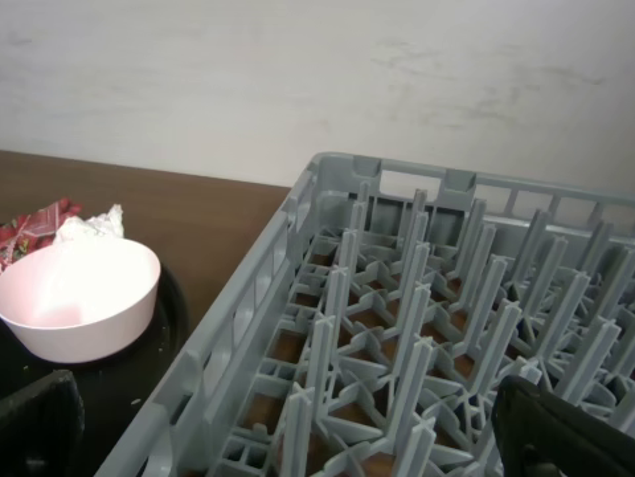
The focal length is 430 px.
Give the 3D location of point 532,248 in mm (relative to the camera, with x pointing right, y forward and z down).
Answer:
(200, 418, 9)

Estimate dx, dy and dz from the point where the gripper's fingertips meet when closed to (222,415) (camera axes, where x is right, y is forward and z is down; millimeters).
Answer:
(-45, 141, 64)

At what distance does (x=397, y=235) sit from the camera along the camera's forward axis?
49.4 centimetres

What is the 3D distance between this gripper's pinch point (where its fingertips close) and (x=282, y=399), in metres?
0.211

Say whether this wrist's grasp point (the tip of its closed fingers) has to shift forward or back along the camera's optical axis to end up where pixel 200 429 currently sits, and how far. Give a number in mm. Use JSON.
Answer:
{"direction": "forward", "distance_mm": 115}

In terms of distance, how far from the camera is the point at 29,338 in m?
0.270

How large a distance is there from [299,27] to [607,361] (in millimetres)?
473

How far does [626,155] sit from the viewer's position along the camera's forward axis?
56.3 centimetres

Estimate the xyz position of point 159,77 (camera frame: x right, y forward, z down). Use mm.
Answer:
(-223, 584, -226)

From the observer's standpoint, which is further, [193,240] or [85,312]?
[193,240]

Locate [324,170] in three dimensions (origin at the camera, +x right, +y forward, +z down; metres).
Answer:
(0.007, 0.466, -0.073)

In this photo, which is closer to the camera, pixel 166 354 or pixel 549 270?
pixel 166 354

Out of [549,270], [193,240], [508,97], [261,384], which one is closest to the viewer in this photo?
[261,384]

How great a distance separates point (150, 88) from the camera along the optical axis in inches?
23.35

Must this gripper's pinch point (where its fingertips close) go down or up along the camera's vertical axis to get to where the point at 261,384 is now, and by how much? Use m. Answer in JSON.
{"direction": "down", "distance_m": 0.066}

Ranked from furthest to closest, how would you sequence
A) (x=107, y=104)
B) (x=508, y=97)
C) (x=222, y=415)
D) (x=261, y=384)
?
(x=107, y=104) > (x=508, y=97) > (x=261, y=384) > (x=222, y=415)

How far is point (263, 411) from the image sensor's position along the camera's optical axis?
281 millimetres

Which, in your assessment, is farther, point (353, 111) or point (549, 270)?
point (353, 111)

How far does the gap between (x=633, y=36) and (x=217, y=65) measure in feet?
1.606

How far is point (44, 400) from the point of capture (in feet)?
0.252

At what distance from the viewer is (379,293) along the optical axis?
389 millimetres

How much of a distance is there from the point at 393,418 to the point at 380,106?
418mm

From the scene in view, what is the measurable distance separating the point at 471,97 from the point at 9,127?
696 millimetres

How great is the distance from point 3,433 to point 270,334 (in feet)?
0.852

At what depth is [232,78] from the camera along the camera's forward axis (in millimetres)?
575

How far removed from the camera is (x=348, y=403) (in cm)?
29.1

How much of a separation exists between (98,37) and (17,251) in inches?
13.86
